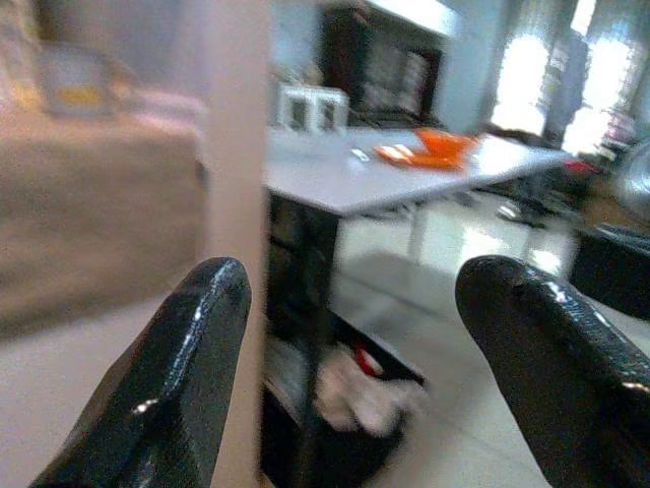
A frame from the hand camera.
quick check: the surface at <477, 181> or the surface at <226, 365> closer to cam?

The surface at <226, 365>

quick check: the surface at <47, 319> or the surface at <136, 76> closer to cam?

The surface at <47, 319>

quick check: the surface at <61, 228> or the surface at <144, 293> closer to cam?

The surface at <61, 228>

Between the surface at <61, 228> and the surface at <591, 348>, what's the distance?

443 mm

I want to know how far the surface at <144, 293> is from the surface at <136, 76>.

297 mm

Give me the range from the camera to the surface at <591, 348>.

62 mm

